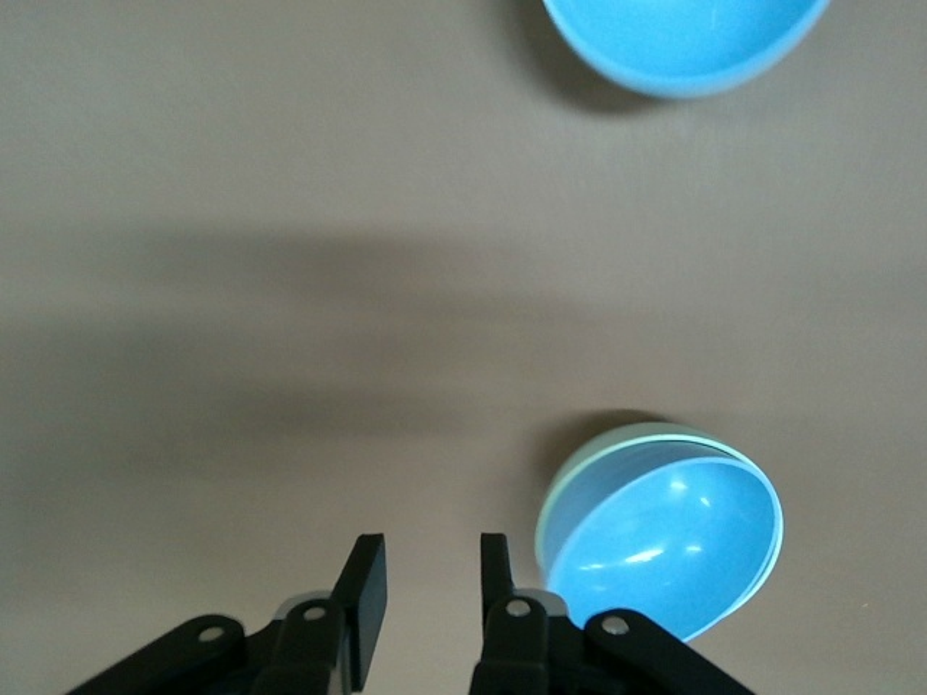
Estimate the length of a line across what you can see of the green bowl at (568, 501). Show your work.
True size ~ 13.4 cm
Opposite edges: (540, 511), (780, 548)
Size in pixels = sqrt((780 - 540)**2 + (548 - 511)**2) = 243 px
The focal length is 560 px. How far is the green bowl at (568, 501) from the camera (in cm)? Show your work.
Depth = focal length * true size / size in pixels = 560 * 13.4 / 243 = 30.9 cm
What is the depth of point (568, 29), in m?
0.24
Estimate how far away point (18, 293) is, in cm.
32.1
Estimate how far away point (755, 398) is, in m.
0.34
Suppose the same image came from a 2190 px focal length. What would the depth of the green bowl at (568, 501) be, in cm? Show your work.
Depth = focal length * true size / size in pixels = 2190 * 13.4 / 243 = 120.8 cm
